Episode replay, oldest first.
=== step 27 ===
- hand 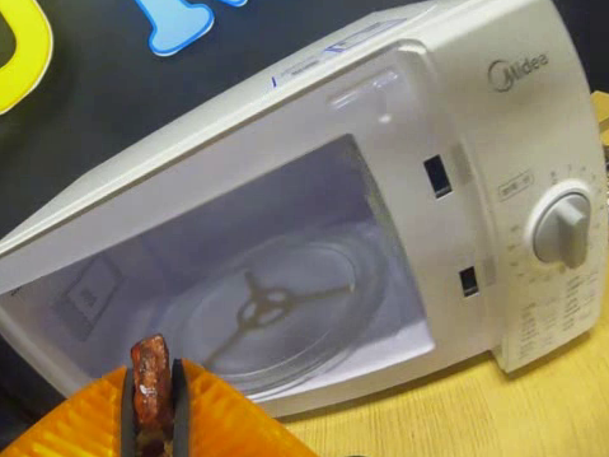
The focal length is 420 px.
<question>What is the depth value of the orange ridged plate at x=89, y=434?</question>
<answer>8.0cm</answer>
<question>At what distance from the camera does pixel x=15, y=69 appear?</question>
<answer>51.4cm</answer>
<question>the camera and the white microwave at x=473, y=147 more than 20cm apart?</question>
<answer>no</answer>
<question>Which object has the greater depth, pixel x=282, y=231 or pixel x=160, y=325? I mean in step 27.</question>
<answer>pixel x=282, y=231</answer>
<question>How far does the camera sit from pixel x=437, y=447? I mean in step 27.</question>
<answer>22.2cm</answer>
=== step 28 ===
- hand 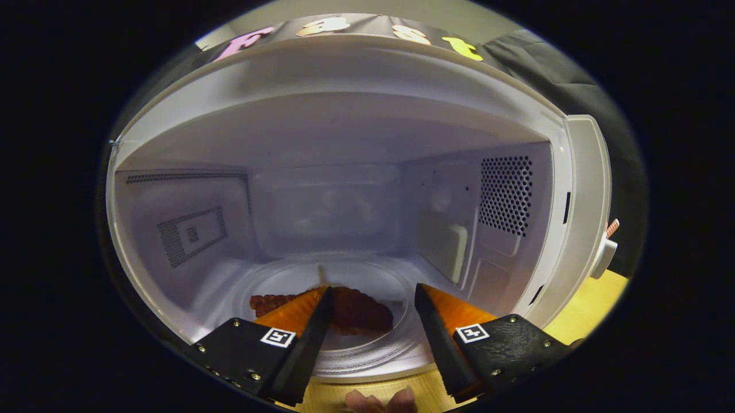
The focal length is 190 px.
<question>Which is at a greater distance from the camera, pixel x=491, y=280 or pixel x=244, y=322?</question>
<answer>pixel x=491, y=280</answer>
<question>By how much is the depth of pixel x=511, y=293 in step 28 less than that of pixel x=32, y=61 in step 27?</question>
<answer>41.5cm</answer>
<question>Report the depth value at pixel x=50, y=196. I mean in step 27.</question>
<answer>60.3cm</answer>
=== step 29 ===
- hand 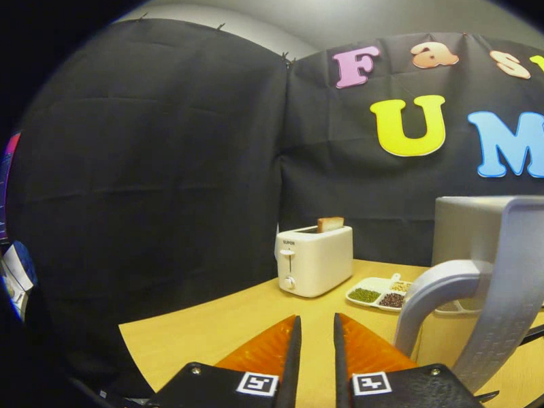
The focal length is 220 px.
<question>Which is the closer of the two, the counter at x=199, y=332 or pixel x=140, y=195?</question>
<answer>the counter at x=199, y=332</answer>
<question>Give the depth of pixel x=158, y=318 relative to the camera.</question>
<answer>39.1cm</answer>
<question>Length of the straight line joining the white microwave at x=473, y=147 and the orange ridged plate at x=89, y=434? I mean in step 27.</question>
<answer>16.9cm</answer>
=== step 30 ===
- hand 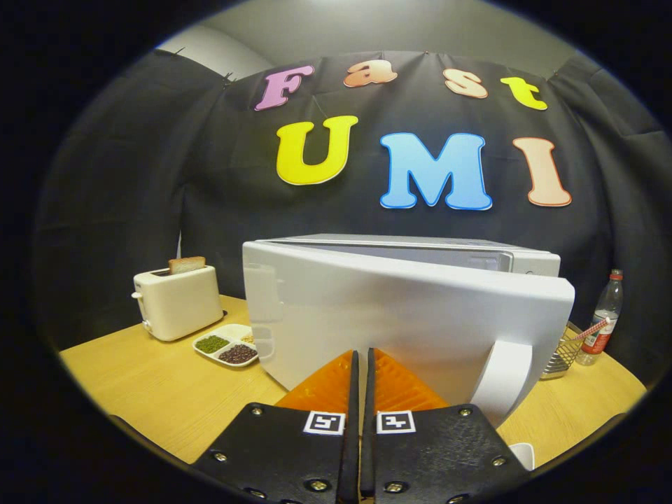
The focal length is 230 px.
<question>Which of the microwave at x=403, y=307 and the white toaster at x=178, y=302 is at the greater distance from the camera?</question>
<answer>the white toaster</answer>
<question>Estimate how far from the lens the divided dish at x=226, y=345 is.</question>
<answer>39.4cm</answer>
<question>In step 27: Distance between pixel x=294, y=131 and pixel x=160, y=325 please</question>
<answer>31.6cm</answer>
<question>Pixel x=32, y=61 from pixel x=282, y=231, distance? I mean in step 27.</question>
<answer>50.5cm</answer>
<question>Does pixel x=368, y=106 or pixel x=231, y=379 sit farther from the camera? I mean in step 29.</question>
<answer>pixel x=368, y=106</answer>
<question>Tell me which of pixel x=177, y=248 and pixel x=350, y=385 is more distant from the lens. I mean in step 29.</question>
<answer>pixel x=177, y=248</answer>
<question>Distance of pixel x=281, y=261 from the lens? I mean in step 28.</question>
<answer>24.5cm</answer>
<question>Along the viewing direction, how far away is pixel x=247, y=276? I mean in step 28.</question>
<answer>18.8cm</answer>
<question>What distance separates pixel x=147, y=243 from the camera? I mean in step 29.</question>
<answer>68.6cm</answer>
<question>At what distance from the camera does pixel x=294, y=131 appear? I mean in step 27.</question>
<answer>16.7cm</answer>
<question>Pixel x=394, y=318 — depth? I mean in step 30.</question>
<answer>12.9cm</answer>
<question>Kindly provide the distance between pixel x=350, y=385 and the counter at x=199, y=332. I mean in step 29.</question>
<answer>37.5cm</answer>
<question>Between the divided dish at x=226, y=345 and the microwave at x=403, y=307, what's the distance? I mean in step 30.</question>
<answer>41.9cm</answer>
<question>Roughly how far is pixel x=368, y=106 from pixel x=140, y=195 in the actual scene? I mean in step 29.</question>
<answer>96.6cm</answer>
